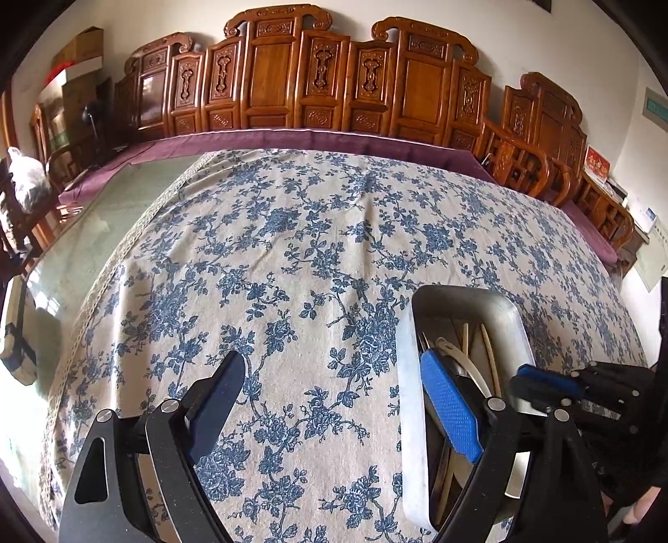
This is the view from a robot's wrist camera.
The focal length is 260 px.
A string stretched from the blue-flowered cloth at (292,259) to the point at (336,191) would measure 17.9 cm.
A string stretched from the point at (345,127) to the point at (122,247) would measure 105.1 cm.
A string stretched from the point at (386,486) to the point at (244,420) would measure 12.7 cm.
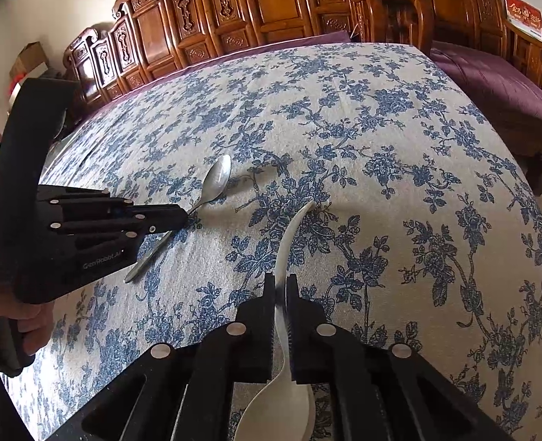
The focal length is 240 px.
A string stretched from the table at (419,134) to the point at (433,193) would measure 7.7 cm.
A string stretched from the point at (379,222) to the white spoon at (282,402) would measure 12.8 cm.
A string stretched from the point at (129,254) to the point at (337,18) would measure 116.7 cm.
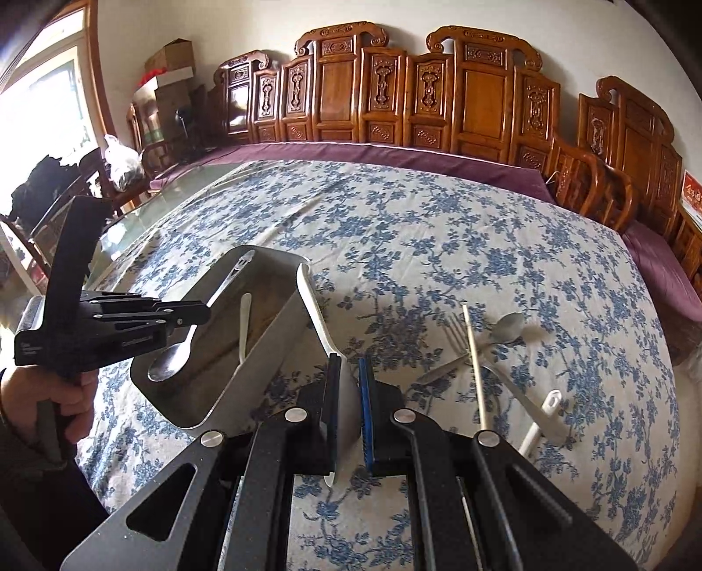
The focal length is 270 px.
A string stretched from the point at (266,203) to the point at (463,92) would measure 100.8 cm.
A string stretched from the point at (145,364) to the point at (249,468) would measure 24.6 cm.
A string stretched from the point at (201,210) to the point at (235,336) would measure 40.5 cm.
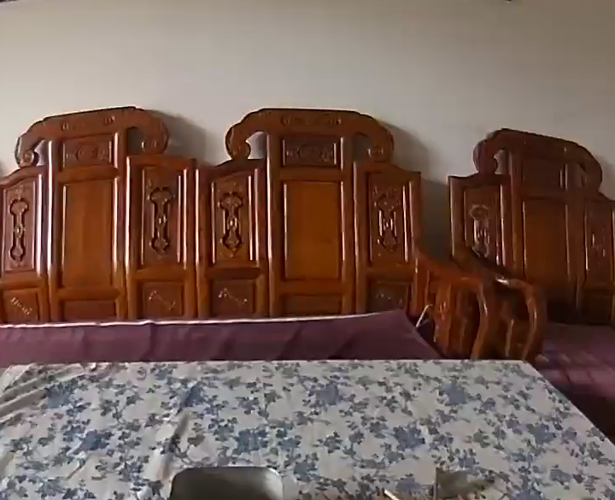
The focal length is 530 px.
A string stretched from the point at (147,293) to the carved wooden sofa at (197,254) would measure 20.0 cm.
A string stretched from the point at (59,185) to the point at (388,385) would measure 124.8 cm.
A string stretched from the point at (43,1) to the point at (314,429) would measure 167.3 cm.
